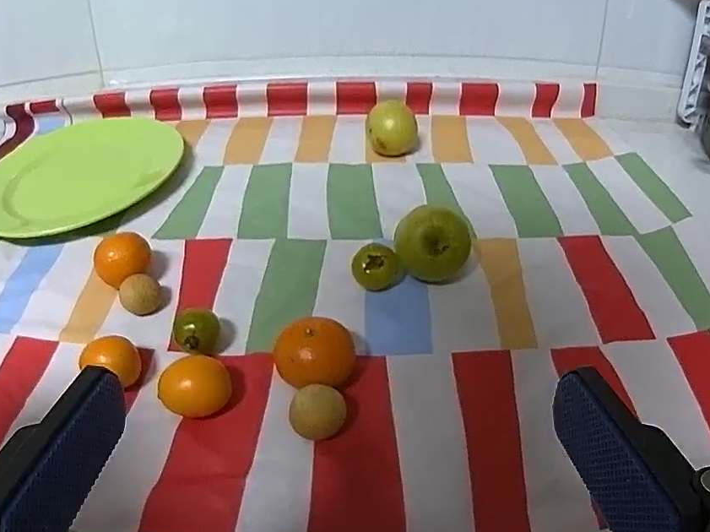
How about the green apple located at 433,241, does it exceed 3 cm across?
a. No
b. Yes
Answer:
b
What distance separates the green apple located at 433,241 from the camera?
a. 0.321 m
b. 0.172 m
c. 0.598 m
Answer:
a
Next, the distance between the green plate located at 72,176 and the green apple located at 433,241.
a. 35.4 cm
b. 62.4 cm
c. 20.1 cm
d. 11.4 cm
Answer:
a
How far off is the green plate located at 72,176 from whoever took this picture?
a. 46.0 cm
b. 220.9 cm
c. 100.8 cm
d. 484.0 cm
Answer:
a
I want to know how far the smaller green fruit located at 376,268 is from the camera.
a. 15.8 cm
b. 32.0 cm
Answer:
b
